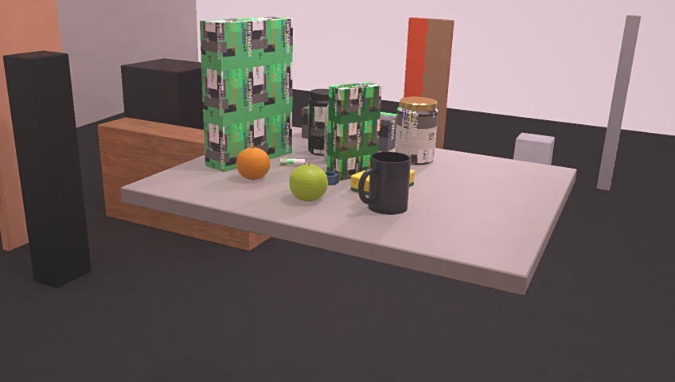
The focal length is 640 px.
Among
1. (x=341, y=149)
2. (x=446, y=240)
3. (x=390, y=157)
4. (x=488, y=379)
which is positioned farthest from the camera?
(x=488, y=379)

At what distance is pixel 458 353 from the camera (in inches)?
83.23

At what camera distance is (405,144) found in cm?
132.4

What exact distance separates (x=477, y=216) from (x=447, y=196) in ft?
0.32

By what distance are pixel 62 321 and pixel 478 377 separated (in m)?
1.41

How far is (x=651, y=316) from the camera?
93.87 inches

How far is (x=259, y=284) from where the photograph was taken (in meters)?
2.53

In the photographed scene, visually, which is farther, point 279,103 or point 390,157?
point 279,103

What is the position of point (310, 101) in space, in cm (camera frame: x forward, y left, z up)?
(135.1, 5.8, 18.8)

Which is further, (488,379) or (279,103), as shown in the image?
(488,379)

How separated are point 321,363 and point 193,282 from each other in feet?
2.39

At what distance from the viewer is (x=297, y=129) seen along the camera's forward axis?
62.73 inches

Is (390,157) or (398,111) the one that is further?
(398,111)

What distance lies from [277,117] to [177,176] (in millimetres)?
245

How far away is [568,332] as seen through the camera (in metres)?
2.26

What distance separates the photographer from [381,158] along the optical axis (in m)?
1.10

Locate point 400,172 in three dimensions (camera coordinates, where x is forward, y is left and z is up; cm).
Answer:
(104.3, -10.2, 3.0)

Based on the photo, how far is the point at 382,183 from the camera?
3.442 feet

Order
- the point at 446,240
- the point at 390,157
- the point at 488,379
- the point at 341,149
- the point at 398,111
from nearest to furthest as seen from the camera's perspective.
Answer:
the point at 446,240
the point at 390,157
the point at 341,149
the point at 398,111
the point at 488,379

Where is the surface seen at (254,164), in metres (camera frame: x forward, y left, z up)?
(1.181, 0.152, 0.049)

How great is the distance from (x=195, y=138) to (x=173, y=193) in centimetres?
173.7

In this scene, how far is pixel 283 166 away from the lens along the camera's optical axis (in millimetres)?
1297

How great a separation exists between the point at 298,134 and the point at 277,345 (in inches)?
34.37
